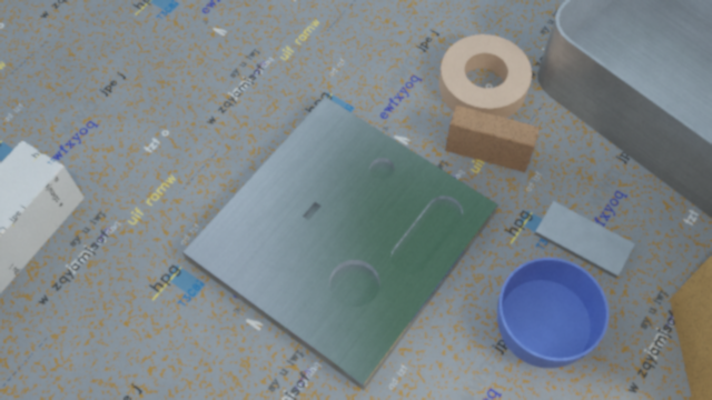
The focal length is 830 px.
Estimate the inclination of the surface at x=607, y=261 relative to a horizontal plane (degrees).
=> 1
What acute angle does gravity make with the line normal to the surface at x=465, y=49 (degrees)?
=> 0
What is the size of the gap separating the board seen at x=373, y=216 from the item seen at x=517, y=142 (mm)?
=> 20
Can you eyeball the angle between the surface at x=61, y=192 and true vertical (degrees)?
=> 0
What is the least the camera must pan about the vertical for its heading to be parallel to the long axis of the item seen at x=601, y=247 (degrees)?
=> 57
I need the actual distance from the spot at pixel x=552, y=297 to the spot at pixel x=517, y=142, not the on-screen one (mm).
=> 105
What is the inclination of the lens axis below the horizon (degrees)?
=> 63
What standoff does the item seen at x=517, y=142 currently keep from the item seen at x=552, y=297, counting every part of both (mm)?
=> 78
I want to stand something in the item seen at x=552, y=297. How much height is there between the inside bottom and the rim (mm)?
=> 27
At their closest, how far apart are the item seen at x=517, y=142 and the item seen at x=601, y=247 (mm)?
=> 30
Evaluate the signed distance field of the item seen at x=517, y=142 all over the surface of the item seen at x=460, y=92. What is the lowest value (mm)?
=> 15
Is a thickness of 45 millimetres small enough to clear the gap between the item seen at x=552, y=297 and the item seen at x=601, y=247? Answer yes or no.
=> no
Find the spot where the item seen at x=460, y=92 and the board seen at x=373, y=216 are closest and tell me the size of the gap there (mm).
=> 51
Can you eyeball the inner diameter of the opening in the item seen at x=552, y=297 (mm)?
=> 64
